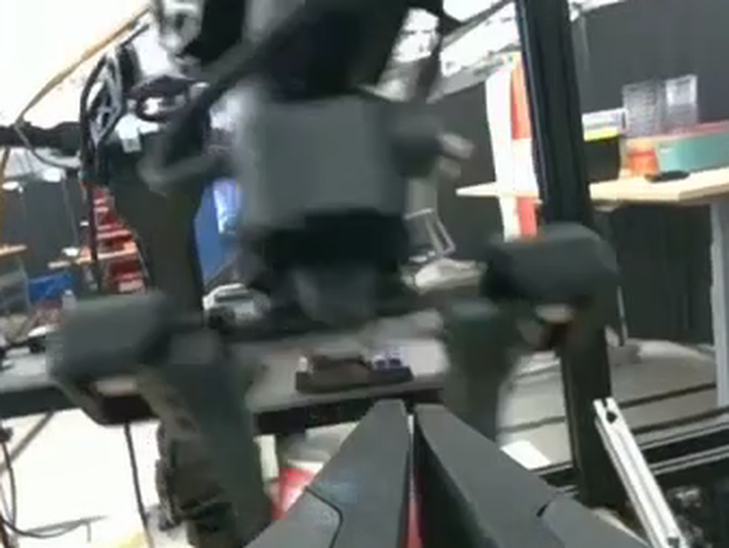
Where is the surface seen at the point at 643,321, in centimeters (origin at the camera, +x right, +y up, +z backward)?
(137.6, -23.7, -348.5)

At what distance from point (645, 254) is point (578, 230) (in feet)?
11.03

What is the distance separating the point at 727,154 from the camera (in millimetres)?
2349

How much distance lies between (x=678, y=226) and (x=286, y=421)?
2.65 meters

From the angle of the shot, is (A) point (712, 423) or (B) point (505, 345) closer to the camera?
(B) point (505, 345)

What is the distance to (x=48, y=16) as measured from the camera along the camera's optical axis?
3.94 meters

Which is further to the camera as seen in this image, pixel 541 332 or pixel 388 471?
pixel 541 332

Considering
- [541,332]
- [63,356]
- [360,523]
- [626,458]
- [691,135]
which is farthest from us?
[691,135]

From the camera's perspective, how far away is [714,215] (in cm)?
224.3

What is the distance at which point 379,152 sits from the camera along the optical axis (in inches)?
7.72

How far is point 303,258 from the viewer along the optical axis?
22.9cm

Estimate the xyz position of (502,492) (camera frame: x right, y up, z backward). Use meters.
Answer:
(0.015, -0.023, -0.073)

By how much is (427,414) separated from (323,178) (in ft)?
0.35

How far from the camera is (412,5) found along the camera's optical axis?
225 mm

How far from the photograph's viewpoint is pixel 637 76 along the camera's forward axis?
3159 mm

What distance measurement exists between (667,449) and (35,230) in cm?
477.8

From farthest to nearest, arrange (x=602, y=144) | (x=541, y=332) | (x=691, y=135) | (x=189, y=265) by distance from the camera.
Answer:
1. (x=602, y=144)
2. (x=691, y=135)
3. (x=189, y=265)
4. (x=541, y=332)

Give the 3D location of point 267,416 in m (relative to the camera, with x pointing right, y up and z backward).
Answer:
(-0.131, -0.191, -0.928)

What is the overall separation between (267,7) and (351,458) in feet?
0.62

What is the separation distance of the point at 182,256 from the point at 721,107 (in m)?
2.81

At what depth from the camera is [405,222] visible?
0.742ft

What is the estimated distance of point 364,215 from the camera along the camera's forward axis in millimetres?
201
